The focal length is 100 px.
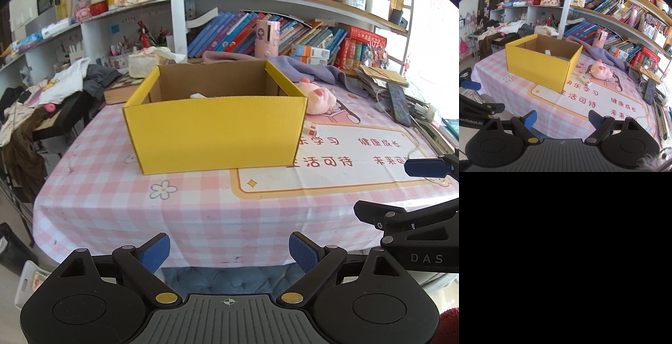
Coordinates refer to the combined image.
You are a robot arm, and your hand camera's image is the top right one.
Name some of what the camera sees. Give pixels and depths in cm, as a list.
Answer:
- yellow box (538, 66): 28.8 cm
- small carton (584, 80): 38.7 cm

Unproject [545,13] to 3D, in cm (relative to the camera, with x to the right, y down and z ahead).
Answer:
(-18.7, -84.8, 86.7)

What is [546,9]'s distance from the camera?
0.837 m

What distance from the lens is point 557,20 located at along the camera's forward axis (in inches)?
33.28

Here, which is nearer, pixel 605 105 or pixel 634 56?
pixel 605 105

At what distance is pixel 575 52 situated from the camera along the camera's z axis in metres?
0.429

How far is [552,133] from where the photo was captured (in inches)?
13.50

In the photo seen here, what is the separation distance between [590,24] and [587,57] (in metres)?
0.300

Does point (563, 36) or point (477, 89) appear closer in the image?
point (477, 89)

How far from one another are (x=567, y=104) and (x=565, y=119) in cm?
5.5

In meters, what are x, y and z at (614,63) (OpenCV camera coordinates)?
(0.364, -0.174, 0.609)

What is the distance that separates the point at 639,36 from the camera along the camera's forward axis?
0.534 metres

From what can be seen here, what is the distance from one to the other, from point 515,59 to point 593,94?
30.6cm

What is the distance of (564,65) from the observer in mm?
259

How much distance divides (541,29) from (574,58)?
0.424 meters

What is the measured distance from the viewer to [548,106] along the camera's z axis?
28.1cm

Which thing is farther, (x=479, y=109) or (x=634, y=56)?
(x=634, y=56)

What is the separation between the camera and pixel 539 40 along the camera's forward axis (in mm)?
450
